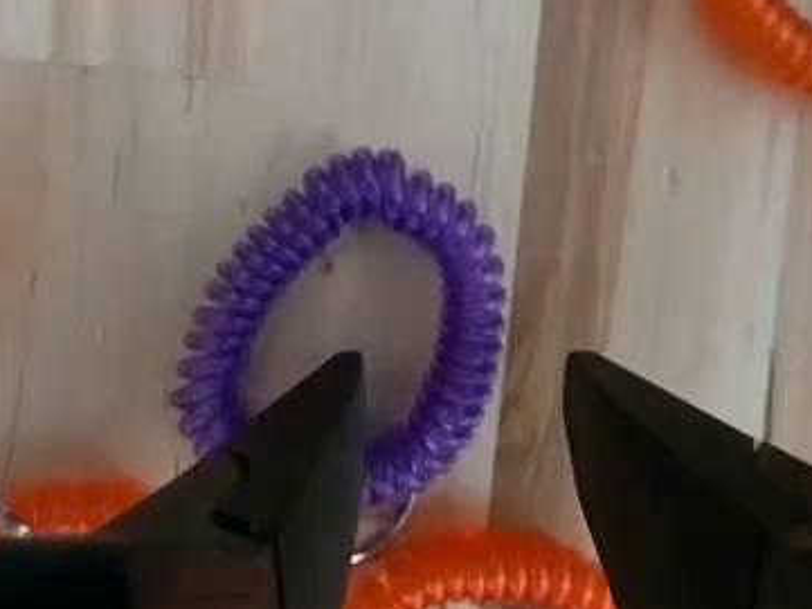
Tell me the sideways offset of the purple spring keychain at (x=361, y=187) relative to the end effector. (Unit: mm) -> Centering the tool tip on the purple spring keychain at (x=361, y=187) calls for a sideways translation of 18 mm to the left.
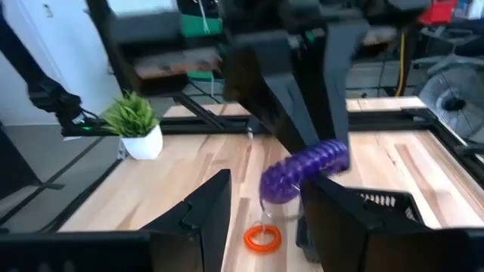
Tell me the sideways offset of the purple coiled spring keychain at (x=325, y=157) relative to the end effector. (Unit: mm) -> Centering the tool tip on the purple coiled spring keychain at (x=325, y=157) calls for a sideways translation of 22 mm to the right.
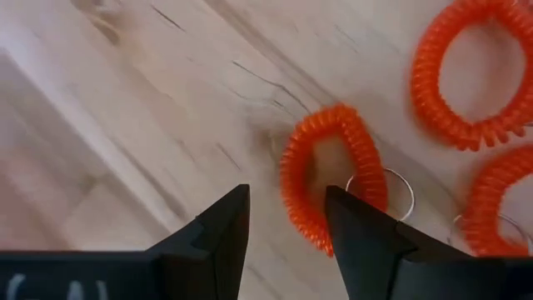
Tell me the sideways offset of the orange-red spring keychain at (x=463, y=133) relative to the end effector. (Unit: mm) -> Centering the tool tip on the orange-red spring keychain at (x=463, y=133) calls for a sideways translation of 61 mm to the right.
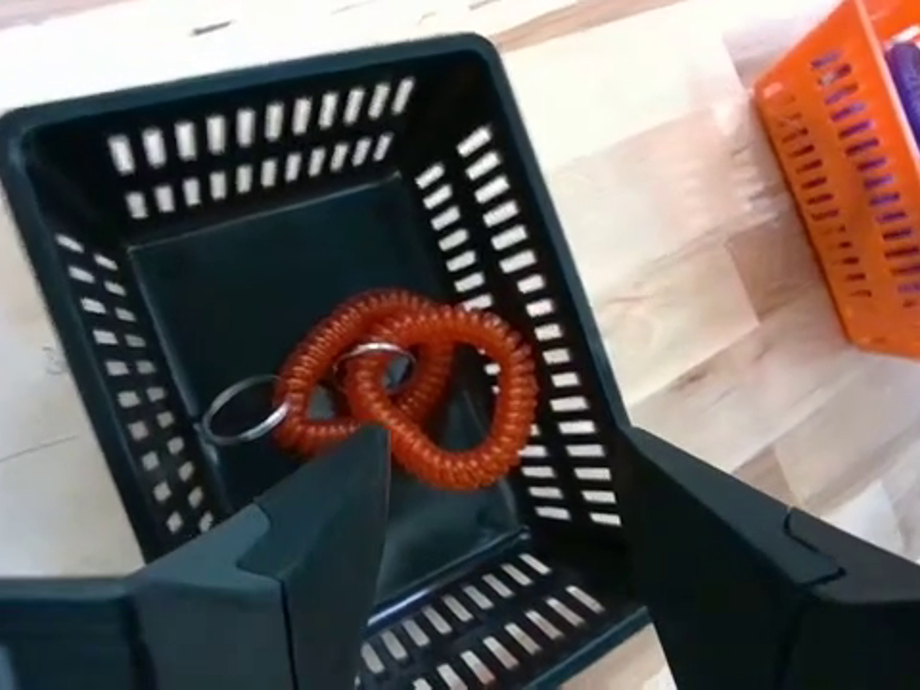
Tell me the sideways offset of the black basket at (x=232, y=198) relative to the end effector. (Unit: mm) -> Centering the tool tip on the black basket at (x=232, y=198) calls for a sideways translation of 74 mm to the left.
